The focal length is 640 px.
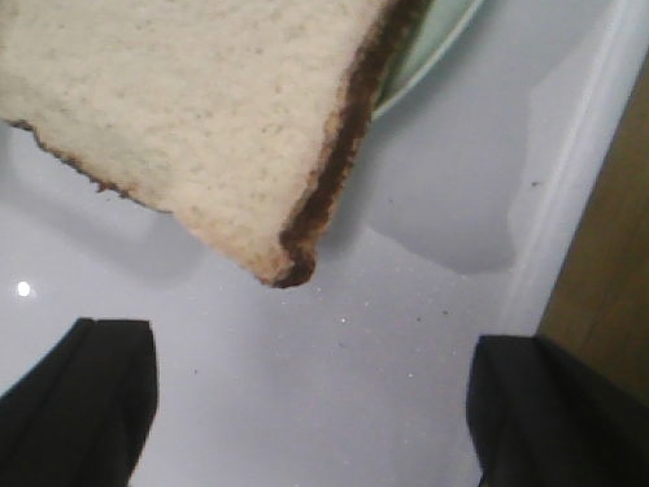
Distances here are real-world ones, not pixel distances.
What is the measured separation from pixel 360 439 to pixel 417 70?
0.395ft

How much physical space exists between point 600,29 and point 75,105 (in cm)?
14.4

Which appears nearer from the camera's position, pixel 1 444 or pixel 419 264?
pixel 1 444

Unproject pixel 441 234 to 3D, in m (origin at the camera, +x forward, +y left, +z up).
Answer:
(0.184, -0.034, 0.003)

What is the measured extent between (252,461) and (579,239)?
144 mm

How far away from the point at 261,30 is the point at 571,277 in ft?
0.332

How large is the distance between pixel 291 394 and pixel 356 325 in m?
0.039

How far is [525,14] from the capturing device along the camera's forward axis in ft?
0.533

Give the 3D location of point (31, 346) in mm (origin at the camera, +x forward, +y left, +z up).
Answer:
(295, 134, -47)

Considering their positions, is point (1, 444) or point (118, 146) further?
point (118, 146)

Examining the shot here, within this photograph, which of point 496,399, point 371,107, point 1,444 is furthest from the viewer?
point 371,107

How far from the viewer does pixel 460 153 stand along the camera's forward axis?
0.581 ft

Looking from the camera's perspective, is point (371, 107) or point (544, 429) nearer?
point (544, 429)

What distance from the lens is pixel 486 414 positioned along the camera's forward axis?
0.105 meters

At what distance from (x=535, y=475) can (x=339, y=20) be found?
10.8 cm

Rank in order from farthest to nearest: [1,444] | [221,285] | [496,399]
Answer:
[221,285] → [496,399] → [1,444]

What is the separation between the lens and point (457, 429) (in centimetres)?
19.3

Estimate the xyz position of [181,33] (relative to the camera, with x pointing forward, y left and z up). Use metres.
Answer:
(0.172, 0.039, 0.057)

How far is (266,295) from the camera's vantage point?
0.223 metres

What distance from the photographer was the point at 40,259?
28.0 cm

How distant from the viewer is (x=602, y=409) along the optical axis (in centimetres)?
8.7

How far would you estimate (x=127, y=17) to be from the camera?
0.181 meters

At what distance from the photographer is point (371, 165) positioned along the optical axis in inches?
7.57
